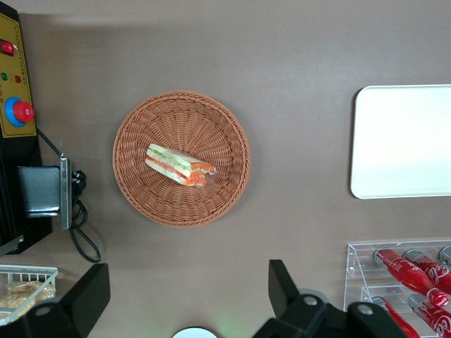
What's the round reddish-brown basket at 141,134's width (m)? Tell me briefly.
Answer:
Roughly 0.292 m.
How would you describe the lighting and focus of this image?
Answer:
The scene is evenly lit and mostly in clear focus.
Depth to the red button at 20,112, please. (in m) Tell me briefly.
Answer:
Roughly 0.537 m from the viewpoint.
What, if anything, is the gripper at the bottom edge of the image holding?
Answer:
Nothing
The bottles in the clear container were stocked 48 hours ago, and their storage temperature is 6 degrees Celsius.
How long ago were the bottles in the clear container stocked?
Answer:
48 hours ago
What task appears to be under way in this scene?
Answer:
Sorting or arranging food and drinks
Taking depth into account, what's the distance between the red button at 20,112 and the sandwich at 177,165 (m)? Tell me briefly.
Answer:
Looks like 0.333 m.
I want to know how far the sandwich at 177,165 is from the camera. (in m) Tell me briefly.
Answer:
0.520 m or so.
